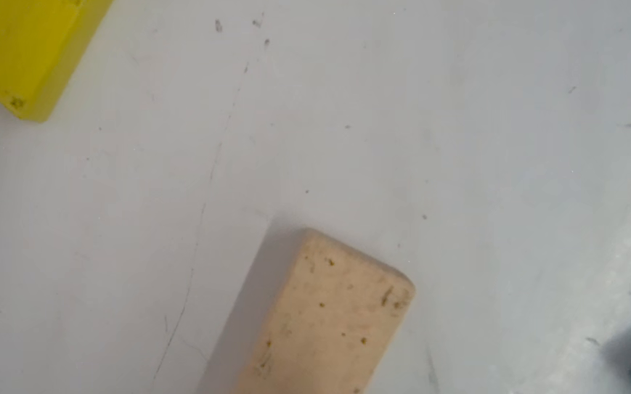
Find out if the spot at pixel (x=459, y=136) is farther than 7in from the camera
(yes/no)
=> No
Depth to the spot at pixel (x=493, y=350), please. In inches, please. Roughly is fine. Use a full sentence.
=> The photo places the spot at pixel (x=493, y=350) at a depth of 6in.
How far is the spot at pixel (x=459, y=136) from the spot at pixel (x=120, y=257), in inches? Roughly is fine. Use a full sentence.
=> The estimated distance from the spot at pixel (x=120, y=257) to the spot at pixel (x=459, y=136) is 4in.
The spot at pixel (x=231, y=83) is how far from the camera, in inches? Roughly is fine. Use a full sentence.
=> From the lens, the spot at pixel (x=231, y=83) is about 5in away.
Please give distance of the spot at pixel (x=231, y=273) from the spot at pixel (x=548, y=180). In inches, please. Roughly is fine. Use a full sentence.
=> The distance separating the spot at pixel (x=231, y=273) and the spot at pixel (x=548, y=180) is roughly 3in.
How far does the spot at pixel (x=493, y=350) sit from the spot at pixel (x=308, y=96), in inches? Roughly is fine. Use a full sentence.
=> From the spot at pixel (x=308, y=96) to the spot at pixel (x=493, y=350) it is 3in.
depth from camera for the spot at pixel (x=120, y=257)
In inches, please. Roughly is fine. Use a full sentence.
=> Judging by eye, the spot at pixel (x=120, y=257) is 5in from the camera.
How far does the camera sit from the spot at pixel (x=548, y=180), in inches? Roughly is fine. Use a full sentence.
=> From the lens, the spot at pixel (x=548, y=180) is about 5in away.
